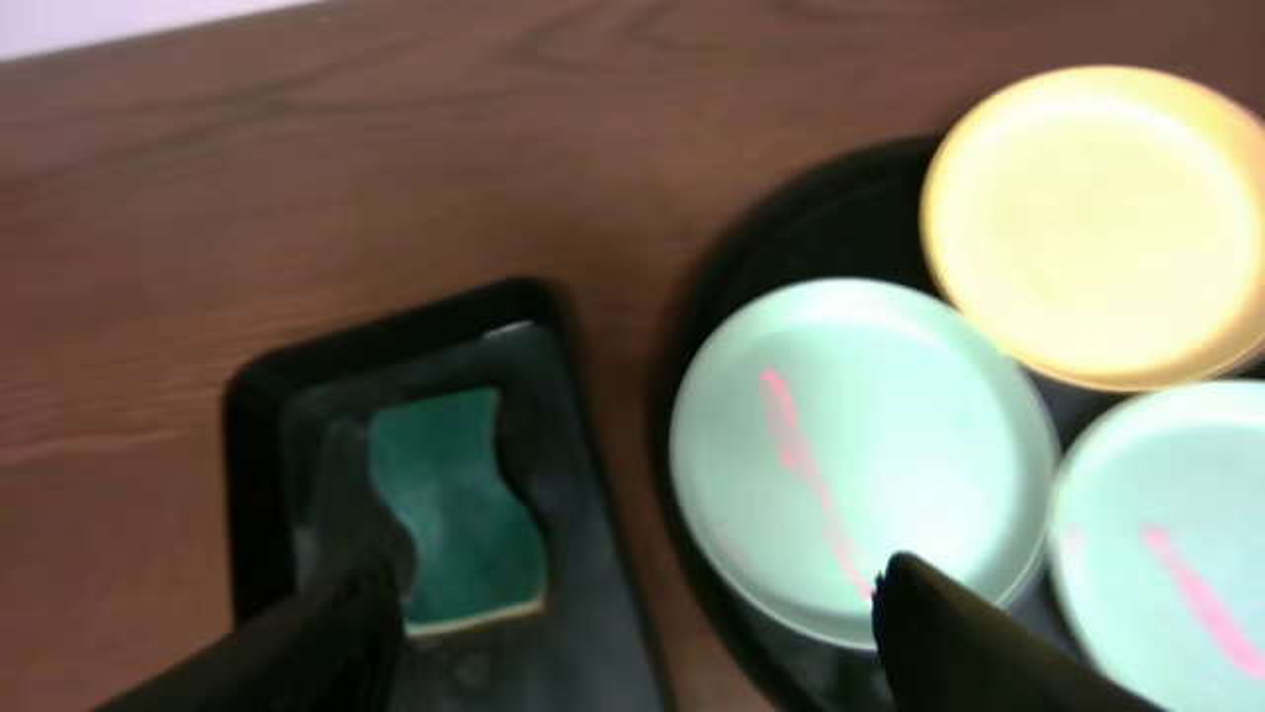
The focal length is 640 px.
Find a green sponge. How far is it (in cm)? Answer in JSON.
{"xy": [481, 572], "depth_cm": 30.1}
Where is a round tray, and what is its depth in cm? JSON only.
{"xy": [833, 228], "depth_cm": 38.5}
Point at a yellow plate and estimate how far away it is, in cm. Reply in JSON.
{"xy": [1096, 190], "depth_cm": 36.2}
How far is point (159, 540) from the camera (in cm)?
35.2
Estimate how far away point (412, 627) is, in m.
0.309
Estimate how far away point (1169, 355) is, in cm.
33.1
